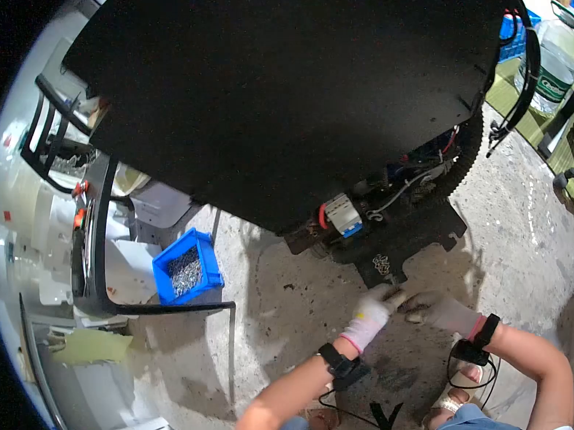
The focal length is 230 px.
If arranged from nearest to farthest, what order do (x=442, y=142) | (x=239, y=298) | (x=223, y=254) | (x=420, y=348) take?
(x=442, y=142) → (x=420, y=348) → (x=239, y=298) → (x=223, y=254)

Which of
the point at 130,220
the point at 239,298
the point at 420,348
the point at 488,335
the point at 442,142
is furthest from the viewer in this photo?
the point at 130,220

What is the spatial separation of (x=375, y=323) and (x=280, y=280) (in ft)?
1.136

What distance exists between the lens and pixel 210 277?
27.40 inches

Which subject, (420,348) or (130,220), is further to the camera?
(130,220)

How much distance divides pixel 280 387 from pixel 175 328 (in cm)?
72.3

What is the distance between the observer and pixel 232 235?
0.734 m

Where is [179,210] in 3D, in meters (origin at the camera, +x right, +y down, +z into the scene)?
(-0.432, -0.020, 0.829)

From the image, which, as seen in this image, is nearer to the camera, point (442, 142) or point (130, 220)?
point (442, 142)

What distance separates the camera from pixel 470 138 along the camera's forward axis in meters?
0.306

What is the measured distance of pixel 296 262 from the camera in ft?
1.975

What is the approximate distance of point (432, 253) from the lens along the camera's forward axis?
0.453m

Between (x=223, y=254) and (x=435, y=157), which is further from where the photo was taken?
(x=223, y=254)

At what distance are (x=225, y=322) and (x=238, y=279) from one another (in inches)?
6.21

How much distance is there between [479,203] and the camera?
437 millimetres

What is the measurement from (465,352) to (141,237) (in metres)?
1.118

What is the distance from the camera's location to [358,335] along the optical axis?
0.294 metres

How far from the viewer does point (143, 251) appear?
31.71 inches

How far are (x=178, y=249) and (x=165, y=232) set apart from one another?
13.5 cm

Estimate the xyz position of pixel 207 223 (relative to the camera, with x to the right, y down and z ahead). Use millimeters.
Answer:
(-293, 29, 795)

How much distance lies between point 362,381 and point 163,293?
72.7cm

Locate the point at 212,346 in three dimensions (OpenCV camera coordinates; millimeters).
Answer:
(-280, 448, 663)

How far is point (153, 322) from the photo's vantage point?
82.9 cm
